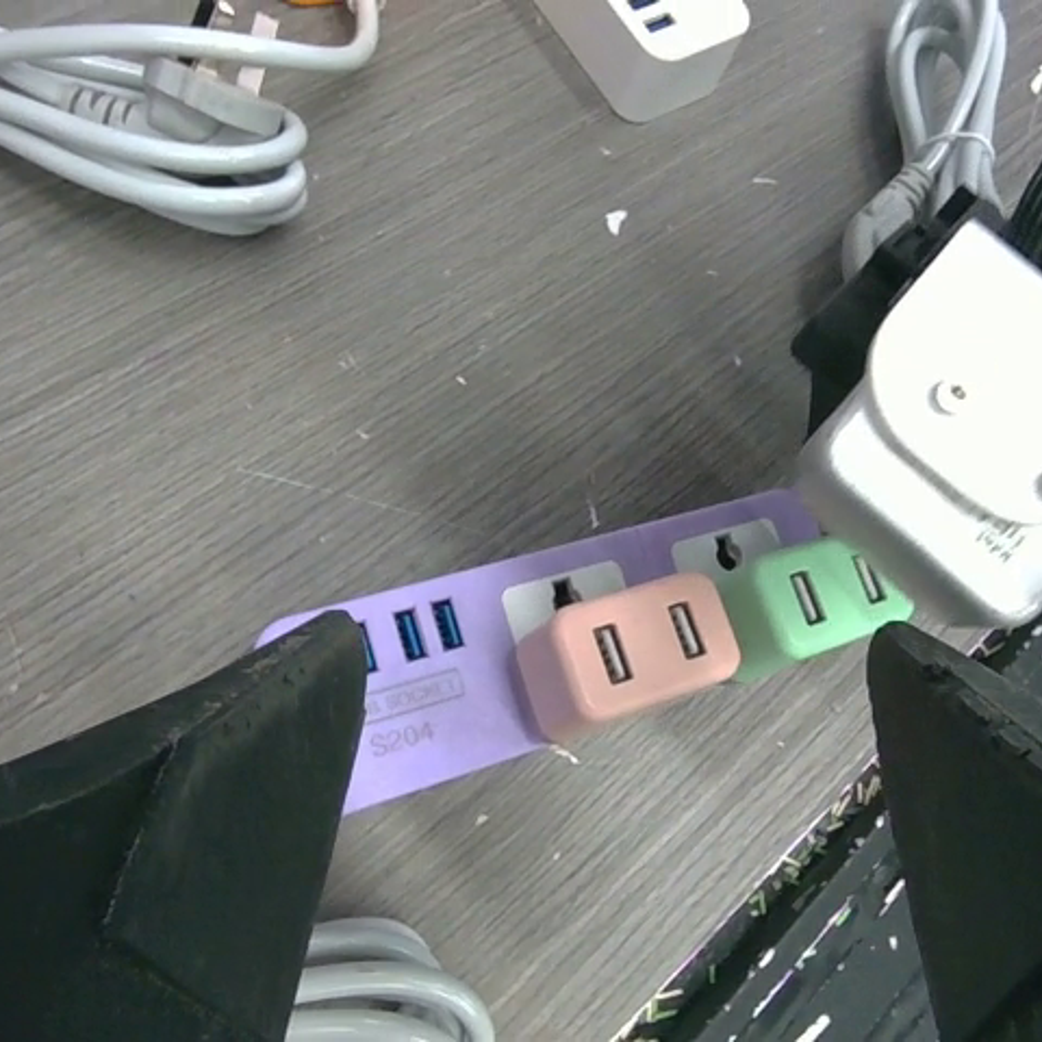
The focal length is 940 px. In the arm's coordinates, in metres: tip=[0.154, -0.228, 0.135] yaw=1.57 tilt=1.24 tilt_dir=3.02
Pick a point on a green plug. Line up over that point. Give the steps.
Green plug: pixel (804, 595)
Where the gripper would land: (498, 719)
Offset right in the image: about 0.061 m
Offset up in the image: about 0.025 m
Image right, in the arm's axes = (cos(yaw), sin(yaw)) = (cos(1.57), sin(1.57)) = (0.001, 1.000)
Image up, in the arm's axes = (-sin(yaw), cos(yaw)) = (-1.000, 0.001)
Move = offset right * image right + offset up * image up = 0.061 * (0.001, 1.000) + 0.025 * (-1.000, 0.001) = (-0.025, 0.061) m
New position = tip + move = (0.154, -0.228) + (-0.025, 0.061) = (0.129, -0.167) m
Distance to move = sqrt((-0.025)^2 + 0.061^2) = 0.066 m
Lined up before the move (within 0.02 m)? 0.066 >= 0.02, so no
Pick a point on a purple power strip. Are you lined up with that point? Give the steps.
Purple power strip: pixel (448, 715)
Where the gripper would land: (498, 719)
Offset right in the image: about -0.012 m
Offset up in the image: about 0.001 m
Image right, in the arm's axes = (cos(yaw), sin(yaw)) = (cos(1.57), sin(1.57)) = (0.001, 1.000)
Image up, in the arm's axes = (-sin(yaw), cos(yaw)) = (-1.000, 0.001)
Move = offset right * image right + offset up * image up = -0.012 * (0.001, 1.000) + 0.001 * (-1.000, 0.001) = (-0.001, -0.012) m
New position = tip + move = (0.154, -0.228) + (-0.001, -0.012) = (0.153, -0.240) m
Distance to move = sqrt((-0.001)^2 + (-0.012)^2) = 0.012 m
Lined up (within 0.02 m)? 0.012 < 0.02, so yes
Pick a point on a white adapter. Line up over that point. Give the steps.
White adapter: pixel (652, 48)
Where the gripper would land: (498, 719)
Offset right in the image: about 0.038 m
Offset up in the image: about 0.216 m
Image right, in the arm's axes = (cos(yaw), sin(yaw)) = (cos(1.57), sin(1.57)) = (0.001, 1.000)
Image up, in the arm's axes = (-sin(yaw), cos(yaw)) = (-1.000, 0.001)
Move = offset right * image right + offset up * image up = 0.038 * (0.001, 1.000) + 0.216 * (-1.000, 0.001) = (-0.216, 0.038) m
New position = tip + move = (0.154, -0.228) + (-0.216, 0.038) = (-0.062, -0.190) m
Distance to move = sqrt((-0.216)^2 + 0.038^2) = 0.219 m
Lined up before the move (within 0.02 m)? 0.219 >= 0.02, so no
